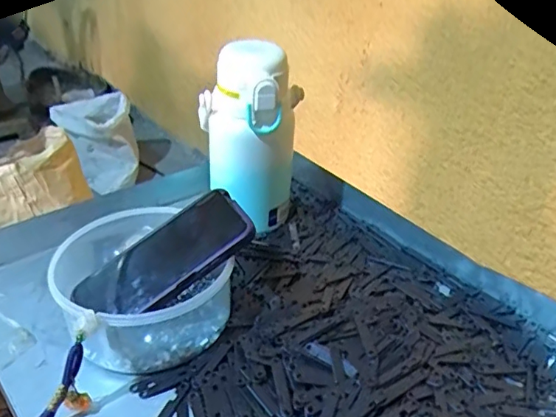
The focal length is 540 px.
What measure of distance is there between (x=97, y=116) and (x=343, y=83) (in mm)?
1261

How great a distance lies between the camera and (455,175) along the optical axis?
1.412 metres

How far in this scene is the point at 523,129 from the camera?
47.58 inches

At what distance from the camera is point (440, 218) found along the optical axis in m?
1.500

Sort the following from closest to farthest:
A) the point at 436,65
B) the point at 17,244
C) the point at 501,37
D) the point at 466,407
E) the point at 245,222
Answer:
the point at 466,407 < the point at 245,222 < the point at 17,244 < the point at 501,37 < the point at 436,65

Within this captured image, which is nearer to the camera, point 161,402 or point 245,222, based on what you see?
point 161,402

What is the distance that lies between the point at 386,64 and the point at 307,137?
38.9 centimetres

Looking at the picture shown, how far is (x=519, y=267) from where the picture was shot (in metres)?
1.327

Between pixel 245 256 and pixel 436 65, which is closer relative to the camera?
pixel 245 256

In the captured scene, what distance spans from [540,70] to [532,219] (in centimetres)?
34.5

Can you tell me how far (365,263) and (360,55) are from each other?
108.5 cm

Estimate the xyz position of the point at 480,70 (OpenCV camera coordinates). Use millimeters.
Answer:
(460, -314, 1235)

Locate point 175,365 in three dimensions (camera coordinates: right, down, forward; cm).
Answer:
(-8.3, 12.7, 43.9)

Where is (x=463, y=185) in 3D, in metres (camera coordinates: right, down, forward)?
(0.476, -0.060, 1.394)

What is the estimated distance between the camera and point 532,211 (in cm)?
126.0

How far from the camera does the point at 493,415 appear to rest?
41.0 centimetres

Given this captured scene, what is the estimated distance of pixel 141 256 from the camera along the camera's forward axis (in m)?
0.500

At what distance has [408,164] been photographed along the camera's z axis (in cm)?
153.5

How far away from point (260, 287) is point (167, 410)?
0.150 m

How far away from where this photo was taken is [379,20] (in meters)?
1.444

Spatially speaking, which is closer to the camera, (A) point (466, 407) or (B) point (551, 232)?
(A) point (466, 407)

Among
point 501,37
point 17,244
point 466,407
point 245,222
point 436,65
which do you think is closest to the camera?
point 466,407

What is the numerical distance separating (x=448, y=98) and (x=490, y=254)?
0.408 metres
